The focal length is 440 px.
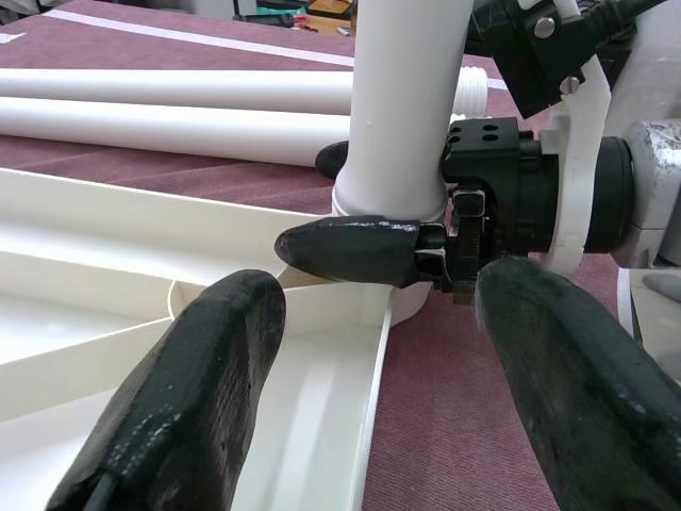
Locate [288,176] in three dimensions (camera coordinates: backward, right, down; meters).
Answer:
(-0.271, -0.035, -0.050)

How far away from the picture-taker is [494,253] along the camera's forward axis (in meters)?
0.16

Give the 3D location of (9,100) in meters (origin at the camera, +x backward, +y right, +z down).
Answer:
(-0.283, -0.221, -0.102)

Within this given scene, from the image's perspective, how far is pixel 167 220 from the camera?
209mm

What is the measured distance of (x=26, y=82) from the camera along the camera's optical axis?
0.30 metres

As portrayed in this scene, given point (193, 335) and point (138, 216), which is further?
point (138, 216)

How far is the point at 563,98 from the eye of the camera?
0.13m

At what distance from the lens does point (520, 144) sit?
0.476 ft

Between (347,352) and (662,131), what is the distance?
133 mm

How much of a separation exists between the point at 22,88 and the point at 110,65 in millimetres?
146

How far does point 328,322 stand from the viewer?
18.2cm

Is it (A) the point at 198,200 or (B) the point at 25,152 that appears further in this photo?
(B) the point at 25,152

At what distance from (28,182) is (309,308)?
17.2cm

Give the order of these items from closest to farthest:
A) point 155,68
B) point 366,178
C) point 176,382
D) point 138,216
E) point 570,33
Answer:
point 176,382, point 570,33, point 366,178, point 138,216, point 155,68

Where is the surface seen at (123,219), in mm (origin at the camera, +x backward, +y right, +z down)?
(-222, -114, -19)

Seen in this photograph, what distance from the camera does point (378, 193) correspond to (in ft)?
0.49

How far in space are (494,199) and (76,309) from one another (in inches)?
7.67

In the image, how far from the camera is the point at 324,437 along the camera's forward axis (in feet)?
0.51

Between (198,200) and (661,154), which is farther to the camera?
(198,200)

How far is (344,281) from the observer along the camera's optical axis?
165mm

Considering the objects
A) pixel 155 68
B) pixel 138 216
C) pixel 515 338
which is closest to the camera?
pixel 515 338

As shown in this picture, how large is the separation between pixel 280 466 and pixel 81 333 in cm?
11.5

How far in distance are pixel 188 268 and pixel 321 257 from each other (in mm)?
89
